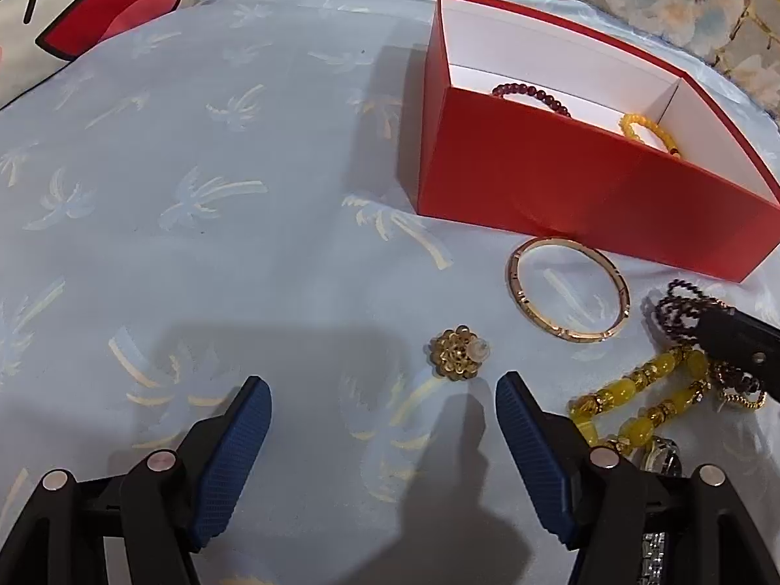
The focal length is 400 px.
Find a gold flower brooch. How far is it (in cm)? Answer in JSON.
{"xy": [458, 353], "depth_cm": 13.5}
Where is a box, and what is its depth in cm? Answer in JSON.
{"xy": [588, 188], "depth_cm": 15.3}
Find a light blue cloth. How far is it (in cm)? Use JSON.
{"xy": [151, 239], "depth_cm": 15.4}
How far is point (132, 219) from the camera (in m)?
0.16
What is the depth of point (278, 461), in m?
0.11
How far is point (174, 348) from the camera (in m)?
0.13
